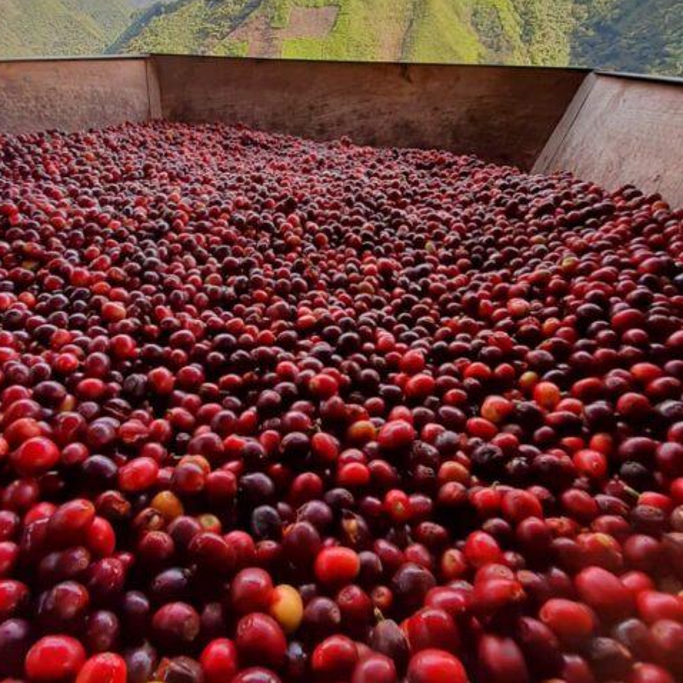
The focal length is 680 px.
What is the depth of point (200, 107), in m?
1.703
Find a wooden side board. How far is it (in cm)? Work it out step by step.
Position in the image: (376, 103)
Opposite edges: (157, 82), (560, 116)
Span in pixels = √((560 − 157)² + (116 − 82)²) = 404 px
Physical span ≈ 95.0 cm
Distance = focal length × physical span ÷ span in pixels = 680 × 95.0 ÷ 404 = 159.9 cm
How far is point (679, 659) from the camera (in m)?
1.070
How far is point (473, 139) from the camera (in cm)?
157.6
